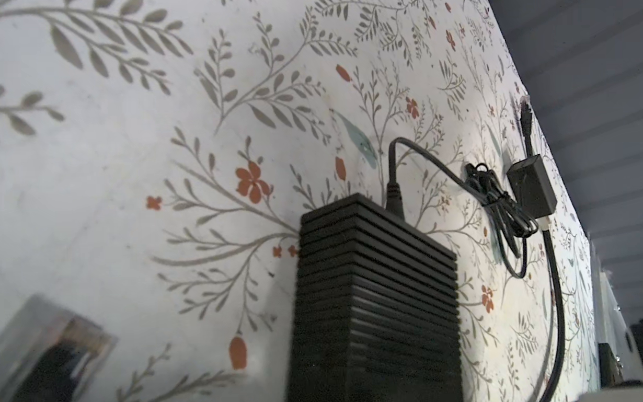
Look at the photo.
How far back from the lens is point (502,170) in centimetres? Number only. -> 32.0
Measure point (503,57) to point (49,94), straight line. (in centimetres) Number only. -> 47.5
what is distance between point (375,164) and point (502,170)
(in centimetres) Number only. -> 20.1
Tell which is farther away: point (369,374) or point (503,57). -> point (503,57)
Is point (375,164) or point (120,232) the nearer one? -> point (120,232)
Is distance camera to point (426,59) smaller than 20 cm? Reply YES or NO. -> NO.
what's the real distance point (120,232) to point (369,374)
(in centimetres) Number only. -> 7.3
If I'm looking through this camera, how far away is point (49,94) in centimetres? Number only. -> 8.8
